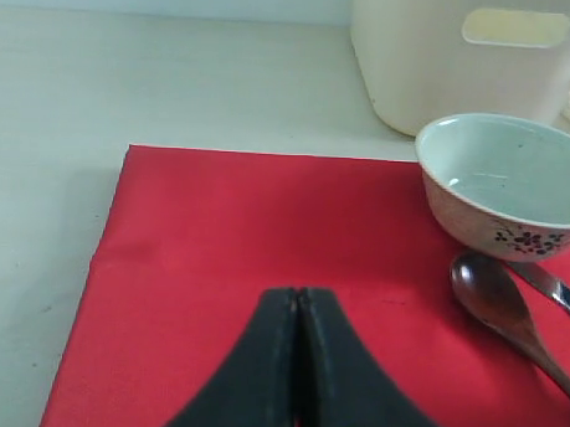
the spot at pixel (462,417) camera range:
29.1 cm
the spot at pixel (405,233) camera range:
38.3 cm
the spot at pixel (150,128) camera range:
48.6 cm
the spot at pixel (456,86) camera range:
45.0 cm
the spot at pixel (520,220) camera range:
31.8 cm
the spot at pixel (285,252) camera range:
36.4 cm
